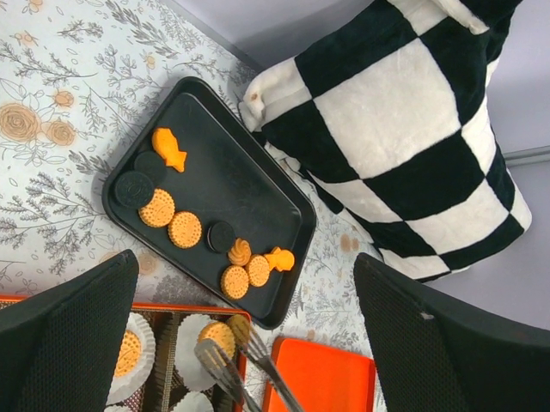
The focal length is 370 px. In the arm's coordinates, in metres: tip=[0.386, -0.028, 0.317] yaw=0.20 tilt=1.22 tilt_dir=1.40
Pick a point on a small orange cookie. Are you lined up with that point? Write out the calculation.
Small orange cookie: pixel (157, 212)
Going straight down, the gripper lands at: (31, 271)
Gap right in the picture ≈ 0.128 m
Gap up in the picture ≈ 0.075 m
Picture right, in the arm's axes = (cos(yaw), sin(yaw)) = (cos(0.20), sin(0.20)) = (0.980, 0.199)
Picture up, in the arm's axes = (-sin(yaw), cos(yaw)) = (-0.199, 0.980)
Move = gap right * picture right + gap up * picture up = 0.128 * (0.980, 0.199) + 0.075 * (-0.199, 0.980) = (0.111, 0.099) m
Goal = tip + move = (0.386, -0.028) + (0.111, 0.099) = (0.497, 0.071) m
Length of the move = sqrt(0.111^2 + 0.099^2) = 0.149 m
Lined up (within 0.02 m)? 0.149 >= 0.02, so no
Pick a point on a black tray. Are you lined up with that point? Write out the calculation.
Black tray: pixel (233, 188)
Going straight down, the gripper lands at: (31, 271)
Gap right in the picture ≈ 0.261 m
Gap up in the picture ≈ 0.131 m
Picture right, in the arm's axes = (cos(yaw), sin(yaw)) = (cos(0.20), sin(0.20)) = (0.980, 0.199)
Picture up, in the arm's axes = (-sin(yaw), cos(yaw)) = (-0.199, 0.980)
Move = gap right * picture right + gap up * picture up = 0.261 * (0.980, 0.199) + 0.131 * (-0.199, 0.980) = (0.230, 0.180) m
Goal = tip + move = (0.386, -0.028) + (0.230, 0.180) = (0.616, 0.152) m
Length of the move = sqrt(0.230^2 + 0.180^2) = 0.292 m
Lined up (within 0.02 m)? 0.292 >= 0.02, so no
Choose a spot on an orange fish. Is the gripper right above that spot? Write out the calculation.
Orange fish: pixel (165, 143)
Going straight down, the gripper lands at: (31, 271)
Gap right in the picture ≈ 0.131 m
Gap up in the picture ≈ 0.163 m
Picture right, in the arm's axes = (cos(yaw), sin(yaw)) = (cos(0.20), sin(0.20)) = (0.980, 0.199)
Picture up, in the arm's axes = (-sin(yaw), cos(yaw)) = (-0.199, 0.980)
Move = gap right * picture right + gap up * picture up = 0.131 * (0.980, 0.199) + 0.163 * (-0.199, 0.980) = (0.096, 0.186) m
Goal = tip + move = (0.386, -0.028) + (0.096, 0.186) = (0.482, 0.158) m
Length of the move = sqrt(0.096^2 + 0.186^2) = 0.209 m
Lined up (within 0.02 m)? 0.209 >= 0.02, so no
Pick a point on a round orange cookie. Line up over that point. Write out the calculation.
Round orange cookie: pixel (235, 281)
Going straight down, the gripper lands at: (31, 271)
Gap right in the picture ≈ 0.263 m
Gap up in the picture ≈ -0.008 m
Picture right, in the arm's axes = (cos(yaw), sin(yaw)) = (cos(0.20), sin(0.20)) = (0.980, 0.199)
Picture up, in the arm's axes = (-sin(yaw), cos(yaw)) = (-0.199, 0.980)
Move = gap right * picture right + gap up * picture up = 0.263 * (0.980, 0.199) + (-0.008) * (-0.199, 0.980) = (0.259, 0.044) m
Goal = tip + move = (0.386, -0.028) + (0.259, 0.044) = (0.645, 0.016) m
Length of the move = sqrt(0.259^2 + 0.044^2) = 0.263 m
Already lined up (within 0.02 m)? 0.263 >= 0.02, so no
